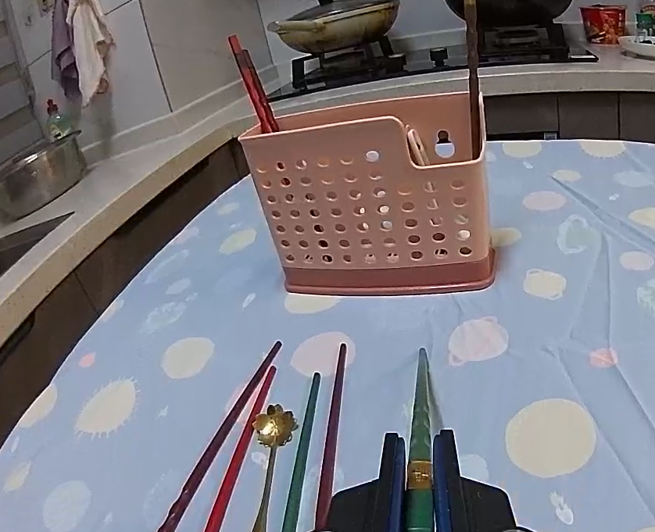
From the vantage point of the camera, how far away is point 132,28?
0.964m

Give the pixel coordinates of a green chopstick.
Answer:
(420, 430)

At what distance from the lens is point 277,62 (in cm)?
151.5

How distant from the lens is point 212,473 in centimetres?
28.1

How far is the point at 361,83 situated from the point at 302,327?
744 millimetres

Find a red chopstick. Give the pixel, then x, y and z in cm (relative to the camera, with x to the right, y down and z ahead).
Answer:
(252,87), at (-7.0, -15.8, 40.7)

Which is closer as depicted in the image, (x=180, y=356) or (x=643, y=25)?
(x=180, y=356)

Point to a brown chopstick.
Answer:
(471,55)

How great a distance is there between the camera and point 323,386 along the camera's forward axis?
321 mm

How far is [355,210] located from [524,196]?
222 mm

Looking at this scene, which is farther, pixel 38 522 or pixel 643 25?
pixel 643 25

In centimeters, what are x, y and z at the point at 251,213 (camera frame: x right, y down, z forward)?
(-10.1, -7.0, 63.3)

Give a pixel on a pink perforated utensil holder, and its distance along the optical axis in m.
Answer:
(376, 208), 0.360 m

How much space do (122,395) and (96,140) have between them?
1003 mm

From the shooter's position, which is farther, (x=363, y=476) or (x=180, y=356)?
(x=180, y=356)

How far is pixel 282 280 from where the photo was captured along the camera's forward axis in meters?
0.458

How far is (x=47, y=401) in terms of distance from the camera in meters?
0.404

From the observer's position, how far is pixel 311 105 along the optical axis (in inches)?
37.37

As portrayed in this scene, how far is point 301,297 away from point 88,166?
1.046 m

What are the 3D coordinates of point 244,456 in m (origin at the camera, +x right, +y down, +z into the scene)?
(-0.056, 0.117, 0.287)

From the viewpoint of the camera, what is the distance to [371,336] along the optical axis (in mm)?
352
